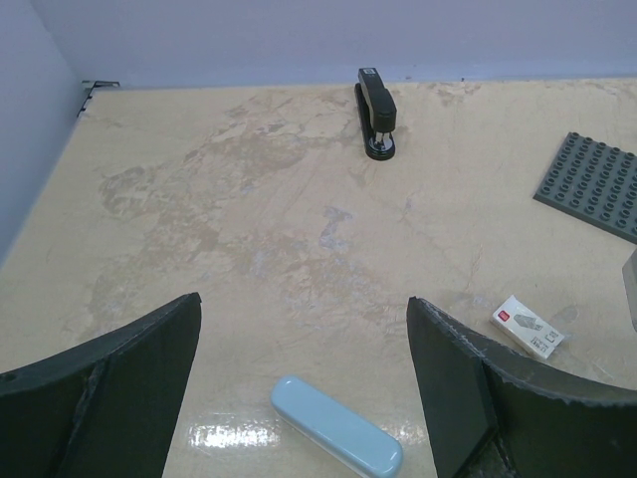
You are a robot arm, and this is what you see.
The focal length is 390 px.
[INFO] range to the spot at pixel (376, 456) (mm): 251
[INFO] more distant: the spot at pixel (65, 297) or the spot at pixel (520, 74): spot at pixel (520, 74)
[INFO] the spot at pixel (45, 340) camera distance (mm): 353
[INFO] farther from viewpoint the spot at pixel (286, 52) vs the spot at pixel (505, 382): spot at pixel (286, 52)
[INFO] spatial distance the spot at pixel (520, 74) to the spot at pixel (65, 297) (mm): 669
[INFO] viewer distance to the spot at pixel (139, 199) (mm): 449
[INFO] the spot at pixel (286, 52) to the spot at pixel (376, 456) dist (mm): 535
